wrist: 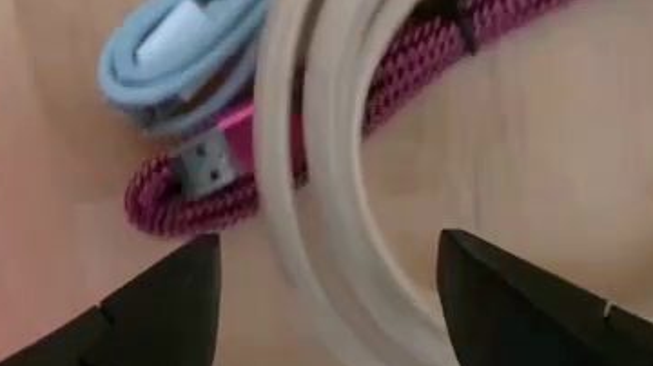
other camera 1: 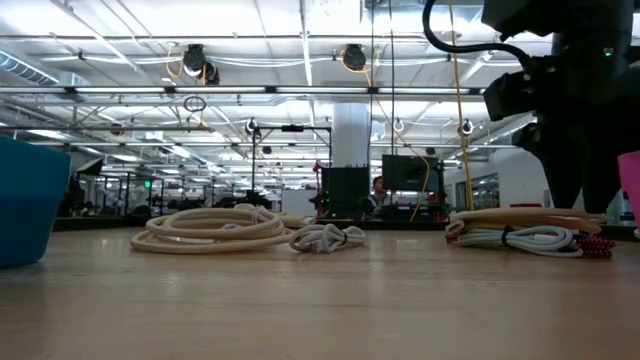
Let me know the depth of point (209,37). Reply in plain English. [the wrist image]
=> The depth is 119 millimeters.
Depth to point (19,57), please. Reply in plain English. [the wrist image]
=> That's 131 millimeters.
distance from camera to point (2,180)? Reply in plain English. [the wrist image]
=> Point (2,180) sits about 138 millimeters away.
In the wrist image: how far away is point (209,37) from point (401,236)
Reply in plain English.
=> About 70 millimeters.
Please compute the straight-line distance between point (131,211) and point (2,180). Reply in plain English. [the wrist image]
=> Estimated: 35 millimeters.
